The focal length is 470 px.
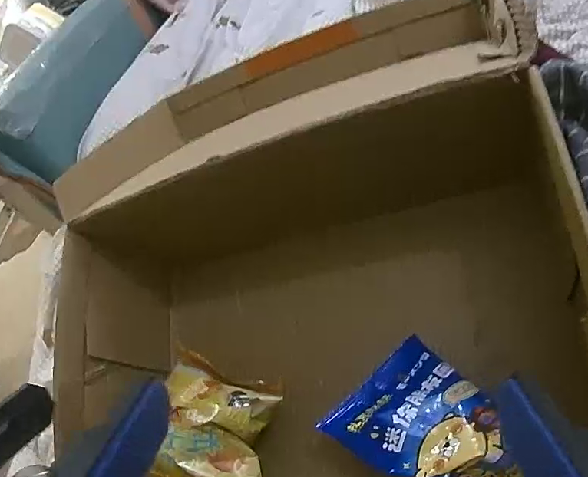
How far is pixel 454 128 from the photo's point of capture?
0.696 ft

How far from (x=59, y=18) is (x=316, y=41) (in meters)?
0.639

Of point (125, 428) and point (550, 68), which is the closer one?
point (125, 428)

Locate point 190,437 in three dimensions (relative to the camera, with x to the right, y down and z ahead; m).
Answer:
(-0.058, 0.108, 0.239)

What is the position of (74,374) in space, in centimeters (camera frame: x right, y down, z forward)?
(-13.5, 8.1, 25.7)

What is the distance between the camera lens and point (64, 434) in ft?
0.776

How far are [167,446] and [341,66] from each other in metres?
0.304

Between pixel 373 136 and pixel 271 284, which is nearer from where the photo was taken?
pixel 373 136

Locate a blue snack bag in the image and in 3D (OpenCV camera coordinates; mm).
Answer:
(441, 434), at (68, 92, 201)

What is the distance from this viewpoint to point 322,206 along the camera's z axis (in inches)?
11.03

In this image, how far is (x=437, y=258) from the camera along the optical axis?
0.876ft

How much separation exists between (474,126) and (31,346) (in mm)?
1714

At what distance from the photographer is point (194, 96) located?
0.411m

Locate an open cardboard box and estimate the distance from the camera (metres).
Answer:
(353,173), 0.249 metres

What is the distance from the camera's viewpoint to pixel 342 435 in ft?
0.709

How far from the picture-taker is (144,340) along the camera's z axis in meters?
0.320

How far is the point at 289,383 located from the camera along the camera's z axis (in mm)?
283

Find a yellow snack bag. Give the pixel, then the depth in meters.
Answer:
(211, 438), 0.244 meters

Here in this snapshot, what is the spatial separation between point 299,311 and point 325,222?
5.9 cm
